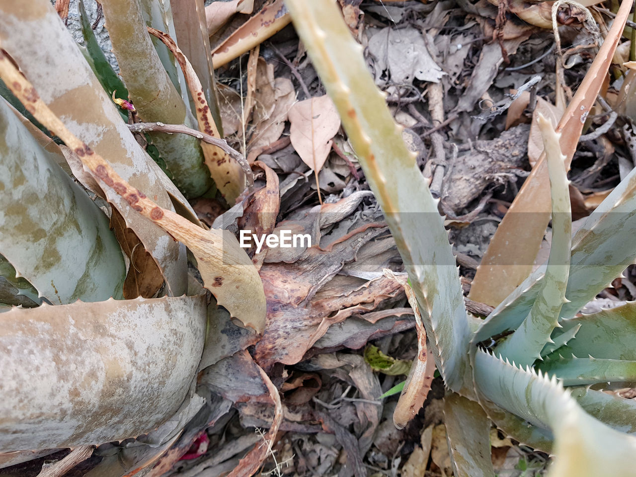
As for the dried brown leaf near (418, 366) and the point at (438, 81), the farther away is the point at (438, 81).
From where the picture was taken, the curled dry leaf near (206, 124) is about 52.1 cm away.
Of the small stick near (199, 136) and the point at (342, 218), the more distant from the viewpoint is the point at (342, 218).
The point at (591, 257) is at a depth of 40.5 cm.
